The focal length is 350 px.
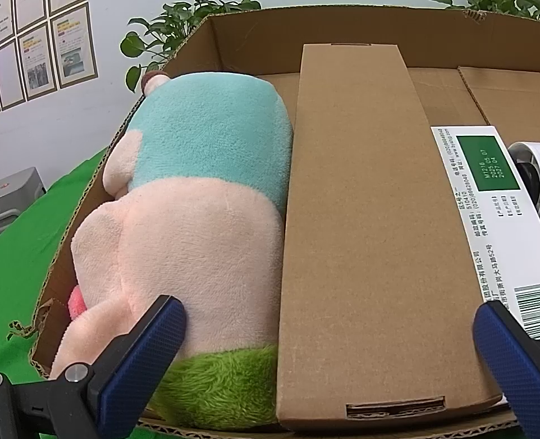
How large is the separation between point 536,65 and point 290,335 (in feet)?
1.32

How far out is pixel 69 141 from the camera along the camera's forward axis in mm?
1362

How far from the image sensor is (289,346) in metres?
0.11

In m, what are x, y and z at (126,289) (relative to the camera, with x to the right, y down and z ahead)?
(-0.052, 0.026, 0.116)

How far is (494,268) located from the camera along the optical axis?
5.50 inches

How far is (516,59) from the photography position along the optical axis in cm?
28.1

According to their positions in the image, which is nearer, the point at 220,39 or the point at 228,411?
the point at 228,411

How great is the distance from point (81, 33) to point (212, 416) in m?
1.47

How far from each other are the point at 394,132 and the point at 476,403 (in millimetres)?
138

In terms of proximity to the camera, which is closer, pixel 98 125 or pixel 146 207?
pixel 146 207

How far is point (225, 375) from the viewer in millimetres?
107

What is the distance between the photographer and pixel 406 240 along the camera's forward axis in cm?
13.1

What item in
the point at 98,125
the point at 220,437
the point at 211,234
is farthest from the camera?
the point at 98,125

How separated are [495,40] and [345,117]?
9.90 inches

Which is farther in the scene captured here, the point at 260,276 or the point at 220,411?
the point at 260,276

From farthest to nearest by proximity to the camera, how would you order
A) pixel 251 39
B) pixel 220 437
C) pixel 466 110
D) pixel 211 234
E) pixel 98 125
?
pixel 98 125
pixel 251 39
pixel 466 110
pixel 211 234
pixel 220 437

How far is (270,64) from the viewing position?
0.34 meters

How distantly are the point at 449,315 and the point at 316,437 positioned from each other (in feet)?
0.21

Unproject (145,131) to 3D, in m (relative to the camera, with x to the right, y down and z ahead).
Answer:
(-0.060, -0.040, 0.152)

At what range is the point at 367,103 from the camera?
191mm

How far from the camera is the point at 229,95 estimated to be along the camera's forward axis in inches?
6.33

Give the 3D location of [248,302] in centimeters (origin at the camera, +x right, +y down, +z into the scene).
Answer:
(-0.8, 3.0, 12.1)

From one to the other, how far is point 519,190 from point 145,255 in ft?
0.64
